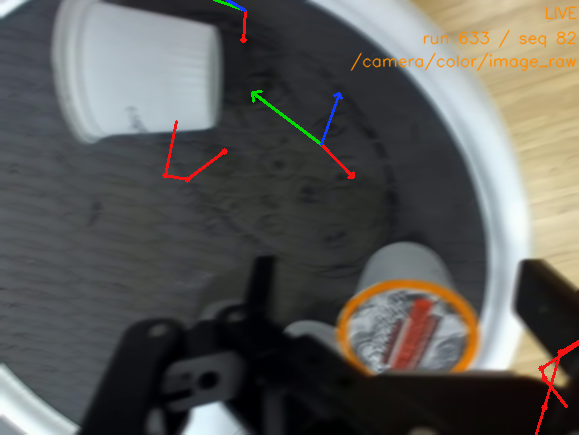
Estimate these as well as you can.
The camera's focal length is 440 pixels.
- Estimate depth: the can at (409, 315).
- approx. 16 cm
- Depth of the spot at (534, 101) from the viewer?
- approx. 32 cm
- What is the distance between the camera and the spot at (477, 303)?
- approx. 20 cm
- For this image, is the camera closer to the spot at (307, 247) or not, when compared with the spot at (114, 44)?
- no
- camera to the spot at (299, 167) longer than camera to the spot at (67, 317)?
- no
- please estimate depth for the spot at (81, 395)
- approx. 26 cm
